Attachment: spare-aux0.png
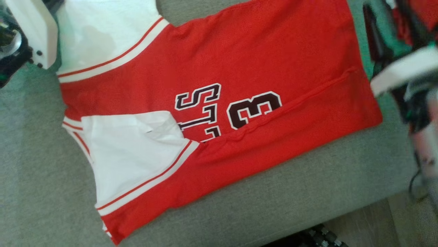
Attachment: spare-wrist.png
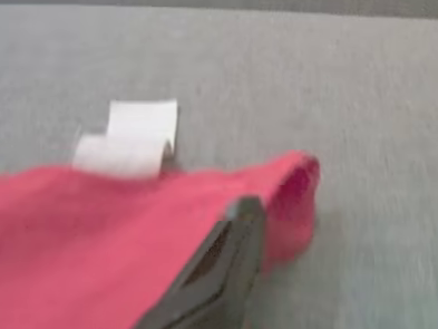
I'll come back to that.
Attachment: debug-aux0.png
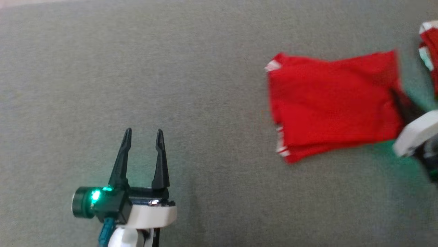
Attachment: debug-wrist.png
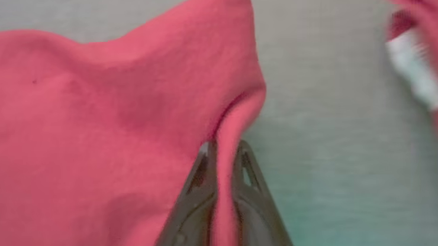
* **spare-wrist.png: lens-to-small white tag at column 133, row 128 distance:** 222 mm
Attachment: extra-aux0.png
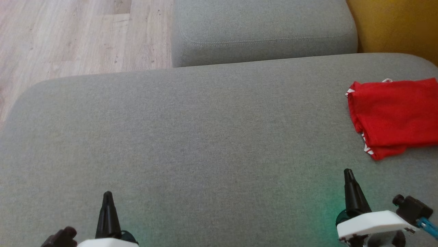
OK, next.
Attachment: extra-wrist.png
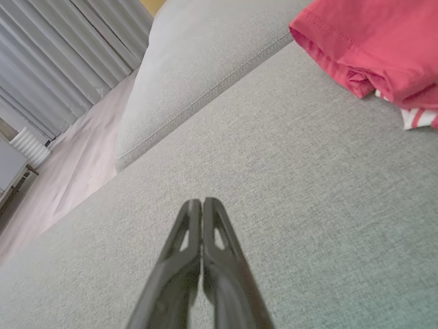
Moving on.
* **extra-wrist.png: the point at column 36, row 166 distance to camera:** 3143 mm
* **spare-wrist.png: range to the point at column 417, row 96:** 226 mm
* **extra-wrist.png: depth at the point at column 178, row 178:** 300 mm
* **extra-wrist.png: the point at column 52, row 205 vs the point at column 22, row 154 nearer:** The point at column 52, row 205
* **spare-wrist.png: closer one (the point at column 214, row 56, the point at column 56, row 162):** The point at column 56, row 162
